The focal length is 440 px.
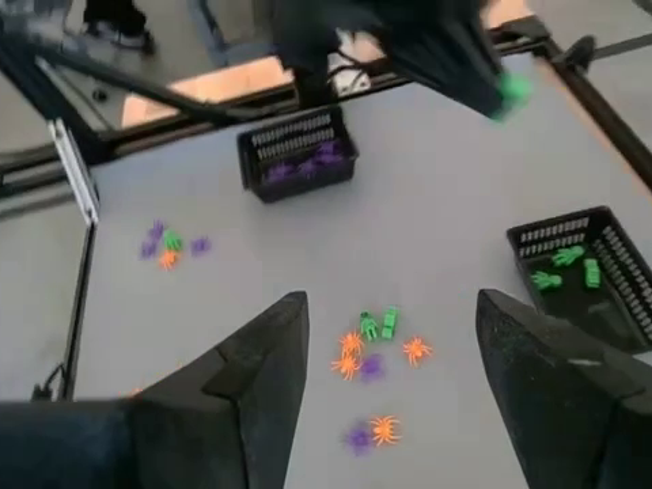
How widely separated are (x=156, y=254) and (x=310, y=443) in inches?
12.90

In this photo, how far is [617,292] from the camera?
0.456 m

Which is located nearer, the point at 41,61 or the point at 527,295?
the point at 527,295

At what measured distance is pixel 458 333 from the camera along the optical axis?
472mm

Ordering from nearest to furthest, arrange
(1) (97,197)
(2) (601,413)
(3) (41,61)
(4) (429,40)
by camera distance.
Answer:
1. (2) (601,413)
2. (4) (429,40)
3. (3) (41,61)
4. (1) (97,197)

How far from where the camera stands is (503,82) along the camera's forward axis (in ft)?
0.836

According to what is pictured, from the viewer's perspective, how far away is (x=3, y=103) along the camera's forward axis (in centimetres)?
212.2

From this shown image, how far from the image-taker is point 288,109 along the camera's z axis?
2.294 feet

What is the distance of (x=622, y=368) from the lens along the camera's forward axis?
0.215 feet

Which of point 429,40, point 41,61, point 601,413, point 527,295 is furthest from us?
point 41,61

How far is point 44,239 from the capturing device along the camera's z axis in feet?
2.186

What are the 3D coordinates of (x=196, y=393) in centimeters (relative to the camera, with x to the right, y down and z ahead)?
(-1.8, 2.0, 6.1)

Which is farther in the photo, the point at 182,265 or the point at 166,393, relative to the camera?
the point at 182,265

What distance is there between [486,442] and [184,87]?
0.745 metres

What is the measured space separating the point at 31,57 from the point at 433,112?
54.0 cm

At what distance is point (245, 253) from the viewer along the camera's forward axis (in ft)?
1.908

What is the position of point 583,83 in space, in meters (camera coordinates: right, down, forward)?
(0.379, -0.237, 0.629)

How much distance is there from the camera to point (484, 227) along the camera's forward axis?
535mm

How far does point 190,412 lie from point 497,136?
0.638 meters

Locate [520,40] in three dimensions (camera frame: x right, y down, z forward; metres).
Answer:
(0.312, -0.327, 0.688)

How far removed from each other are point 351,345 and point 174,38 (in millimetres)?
2240

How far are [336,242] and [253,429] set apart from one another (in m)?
0.500

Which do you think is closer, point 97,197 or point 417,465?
point 417,465
